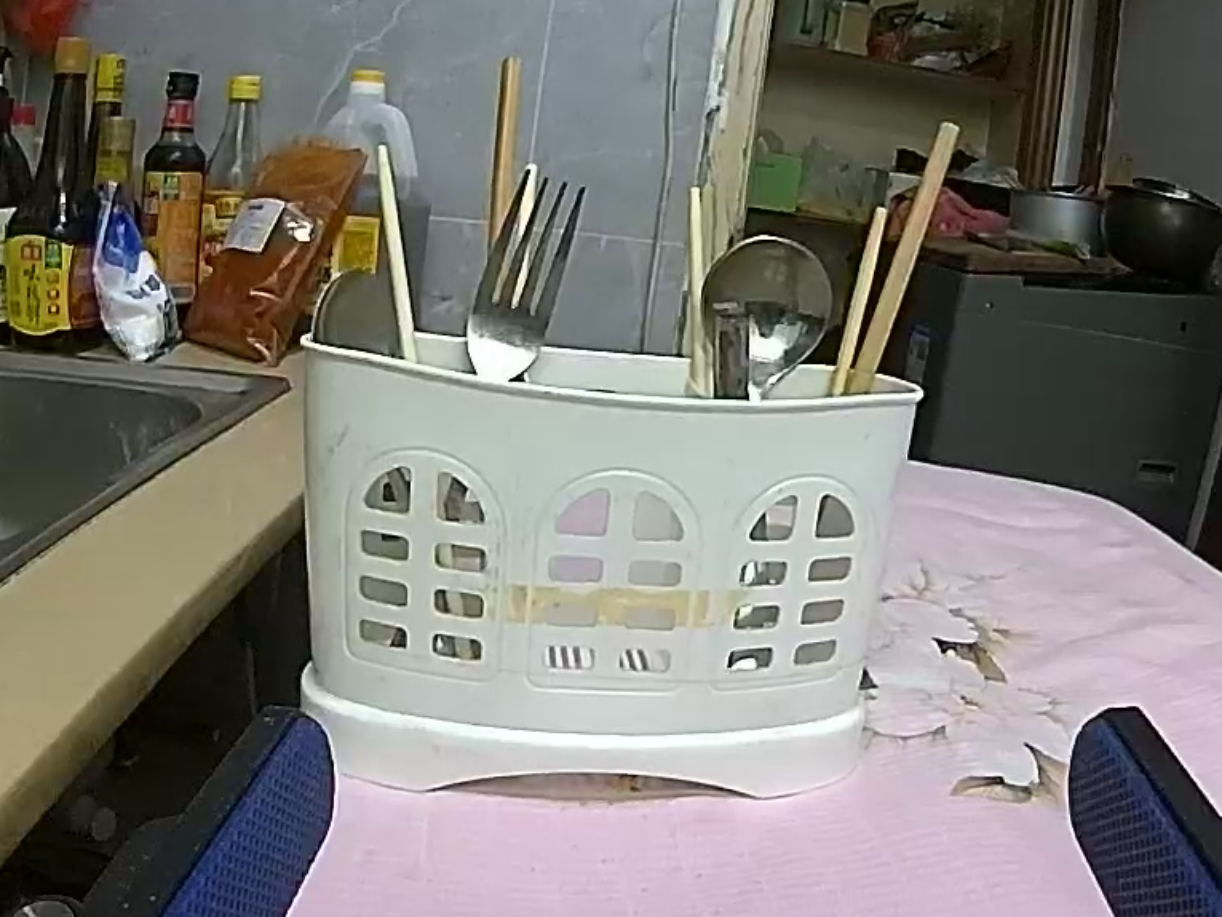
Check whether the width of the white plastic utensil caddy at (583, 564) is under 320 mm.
yes
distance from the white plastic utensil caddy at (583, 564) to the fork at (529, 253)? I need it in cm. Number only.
10.1
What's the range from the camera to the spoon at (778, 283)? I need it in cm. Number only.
30.9
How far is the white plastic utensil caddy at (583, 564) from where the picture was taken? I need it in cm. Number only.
26.4
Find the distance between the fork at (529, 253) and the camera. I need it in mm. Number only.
300
